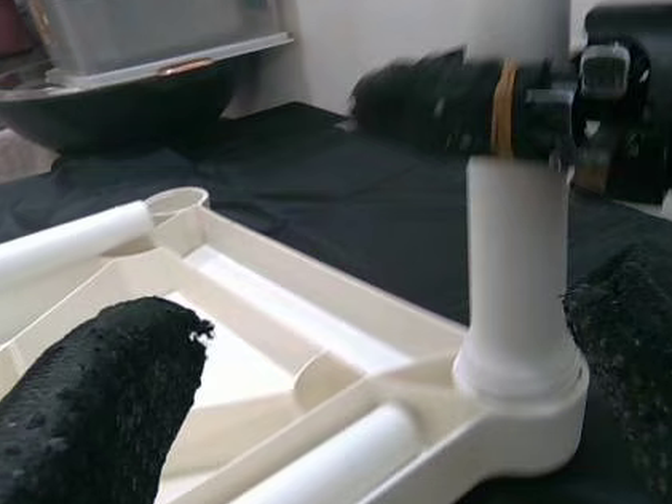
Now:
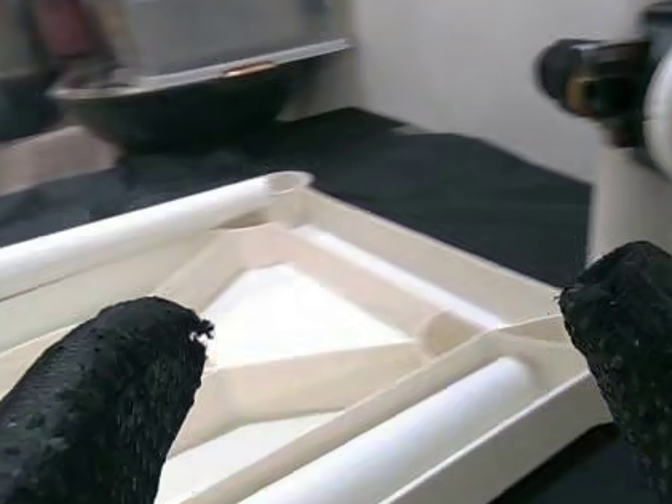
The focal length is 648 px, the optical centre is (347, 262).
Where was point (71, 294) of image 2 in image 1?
out of view
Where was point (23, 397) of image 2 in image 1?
on the gripper
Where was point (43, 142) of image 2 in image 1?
out of view
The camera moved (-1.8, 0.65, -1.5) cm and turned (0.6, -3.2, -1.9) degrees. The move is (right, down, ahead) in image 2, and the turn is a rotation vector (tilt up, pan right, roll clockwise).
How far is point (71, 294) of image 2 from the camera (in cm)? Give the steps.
Same point in image 1: out of view, so can't triangulate
Estimated depth ≈ 43.8 cm
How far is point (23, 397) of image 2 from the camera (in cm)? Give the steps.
Same point in image 1: it moves with the camera, so can't triangulate
Estimated depth ≈ 6.7 cm
